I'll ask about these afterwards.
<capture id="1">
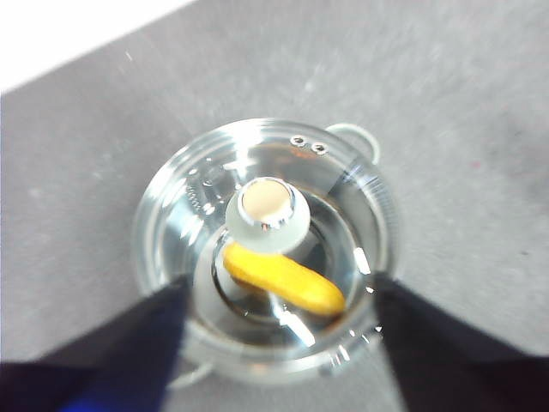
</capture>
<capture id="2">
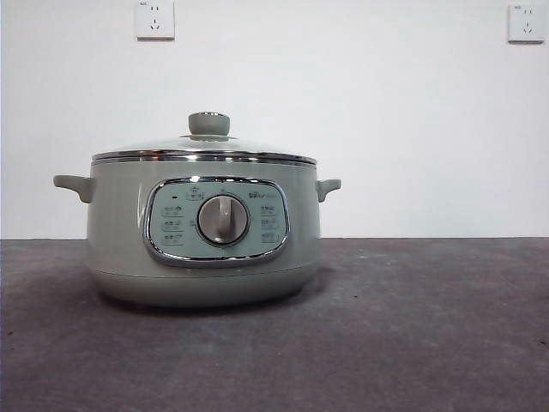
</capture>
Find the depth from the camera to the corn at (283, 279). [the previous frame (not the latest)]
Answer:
around 37.8 centimeters
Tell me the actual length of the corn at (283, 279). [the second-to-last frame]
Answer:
around 13.1 centimeters
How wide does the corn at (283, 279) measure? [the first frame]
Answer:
around 3.8 centimeters
